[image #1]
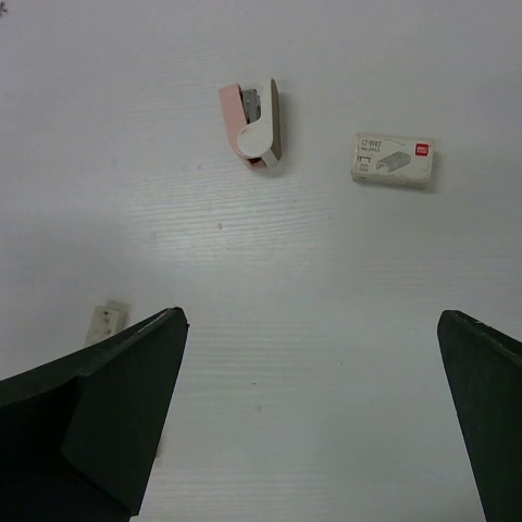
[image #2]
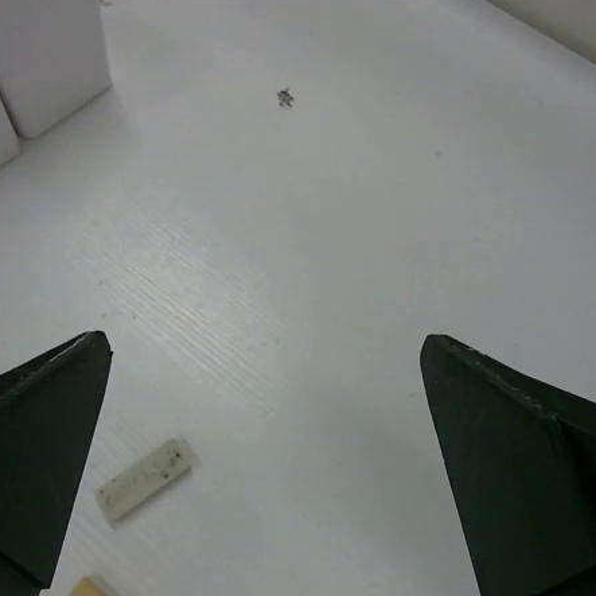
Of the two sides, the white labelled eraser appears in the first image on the right.
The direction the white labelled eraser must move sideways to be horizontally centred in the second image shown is right.
